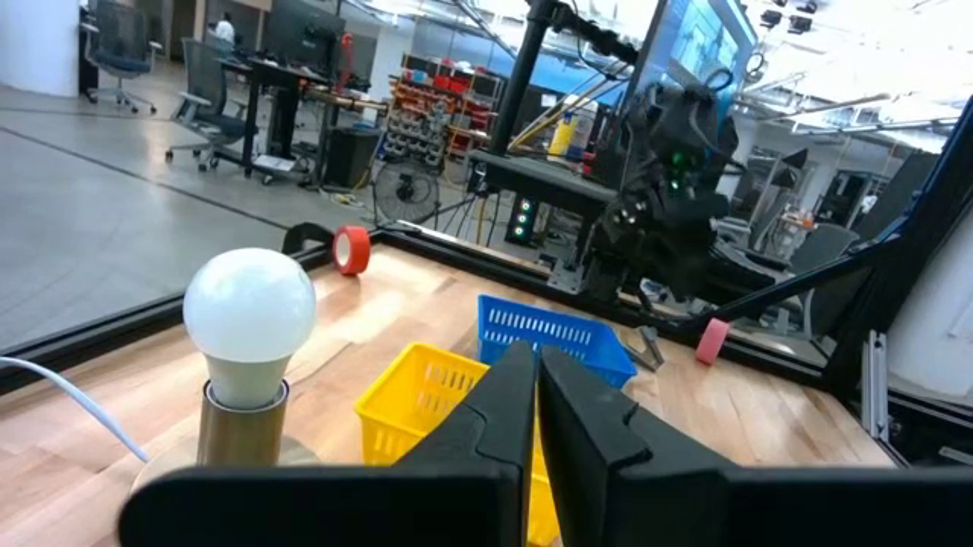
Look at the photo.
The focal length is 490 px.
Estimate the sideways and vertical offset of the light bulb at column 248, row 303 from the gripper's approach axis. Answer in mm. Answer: 113 millimeters to the left, then 26 millimeters down
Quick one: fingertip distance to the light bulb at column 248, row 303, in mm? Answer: 150 millimeters
